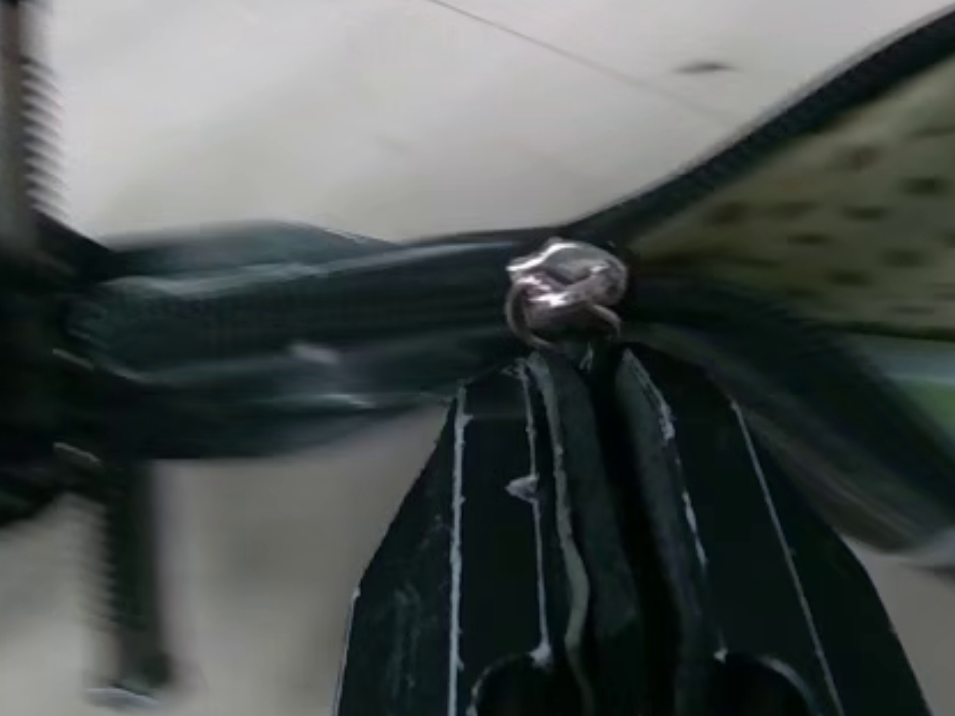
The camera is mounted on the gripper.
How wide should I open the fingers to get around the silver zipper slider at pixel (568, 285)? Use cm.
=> Approx. 1.2 cm.
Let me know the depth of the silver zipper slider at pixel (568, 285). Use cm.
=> Approx. 9.3 cm.
